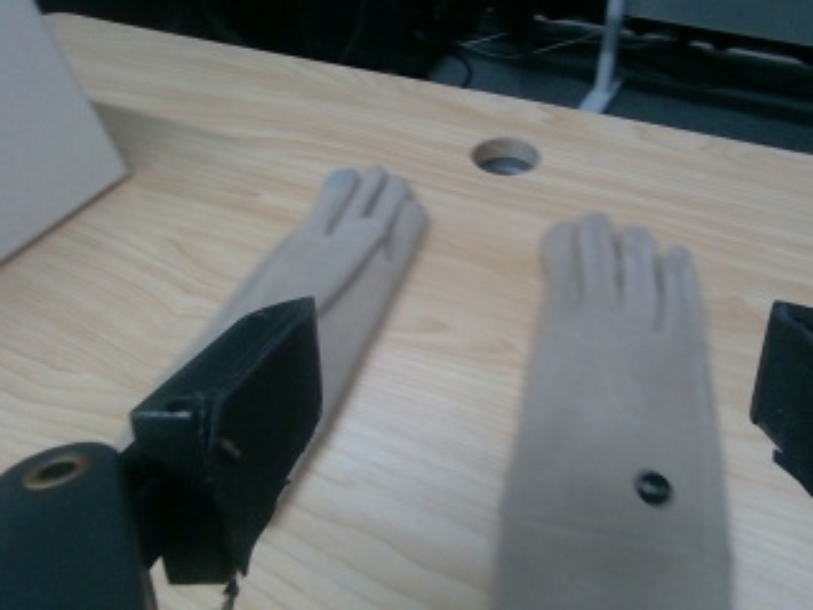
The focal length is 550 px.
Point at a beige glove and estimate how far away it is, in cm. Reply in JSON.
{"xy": [603, 547], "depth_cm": 20.7}
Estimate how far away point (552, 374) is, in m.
0.261
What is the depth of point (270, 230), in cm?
34.7
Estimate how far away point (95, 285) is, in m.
0.313
